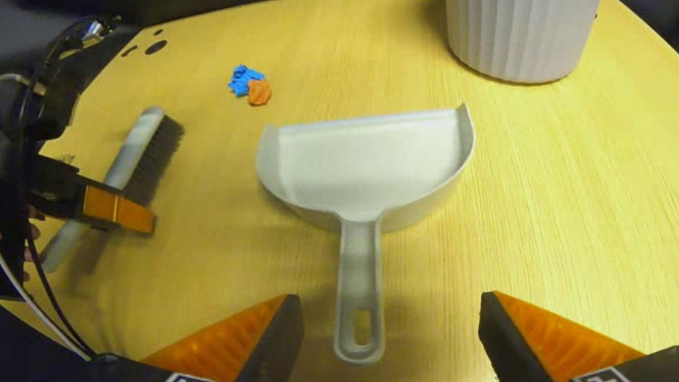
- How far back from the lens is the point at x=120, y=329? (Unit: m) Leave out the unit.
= 0.290
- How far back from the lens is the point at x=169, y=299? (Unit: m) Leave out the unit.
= 0.305
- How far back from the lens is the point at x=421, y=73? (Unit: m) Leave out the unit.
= 0.429
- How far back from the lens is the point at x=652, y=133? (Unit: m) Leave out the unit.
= 0.297
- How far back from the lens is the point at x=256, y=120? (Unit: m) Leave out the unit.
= 0.429
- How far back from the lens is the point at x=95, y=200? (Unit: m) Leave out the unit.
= 0.269
